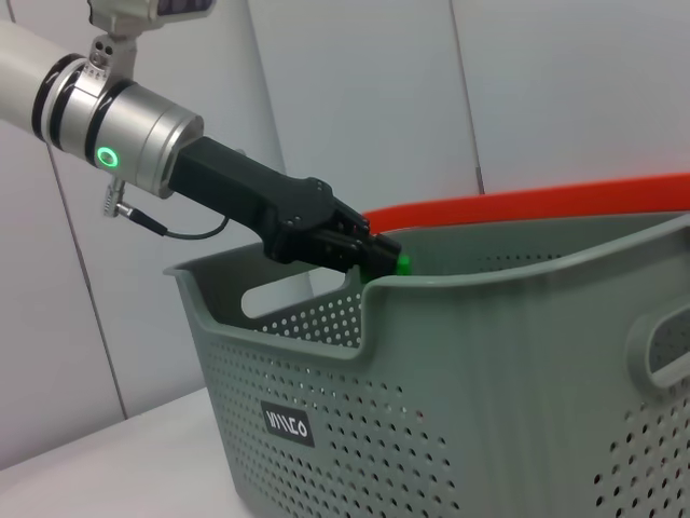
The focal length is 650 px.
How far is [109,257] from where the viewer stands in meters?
0.80

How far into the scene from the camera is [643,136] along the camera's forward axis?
0.42 metres

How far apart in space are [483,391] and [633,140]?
254mm

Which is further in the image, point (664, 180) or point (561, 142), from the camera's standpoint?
point (561, 142)

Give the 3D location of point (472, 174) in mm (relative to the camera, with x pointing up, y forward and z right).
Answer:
(75, 563, 105)

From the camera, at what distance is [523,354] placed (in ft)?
0.81

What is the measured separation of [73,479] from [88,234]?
0.951 feet

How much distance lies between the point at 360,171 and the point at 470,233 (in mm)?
190

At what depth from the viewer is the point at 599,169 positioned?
455 millimetres

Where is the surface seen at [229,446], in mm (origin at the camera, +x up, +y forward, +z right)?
(-137, 487, -91)

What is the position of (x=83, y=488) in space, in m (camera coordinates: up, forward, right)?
(-0.212, 0.616, -0.250)

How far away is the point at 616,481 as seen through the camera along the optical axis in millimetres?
274

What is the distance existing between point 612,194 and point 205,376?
1.036 ft

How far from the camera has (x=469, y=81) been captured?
21.12 inches

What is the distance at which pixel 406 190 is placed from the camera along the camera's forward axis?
25.47 inches

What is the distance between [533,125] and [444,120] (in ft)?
0.32

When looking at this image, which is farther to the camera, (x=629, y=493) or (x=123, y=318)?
(x=123, y=318)

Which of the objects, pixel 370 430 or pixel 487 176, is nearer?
pixel 370 430

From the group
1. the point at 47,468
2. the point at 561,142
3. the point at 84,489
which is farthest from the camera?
the point at 47,468

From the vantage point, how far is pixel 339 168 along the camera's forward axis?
74.6cm

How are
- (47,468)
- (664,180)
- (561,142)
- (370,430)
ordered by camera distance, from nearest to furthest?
(370,430), (664,180), (561,142), (47,468)

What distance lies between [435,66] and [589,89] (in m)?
0.16

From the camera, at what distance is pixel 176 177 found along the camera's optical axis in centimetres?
46.0
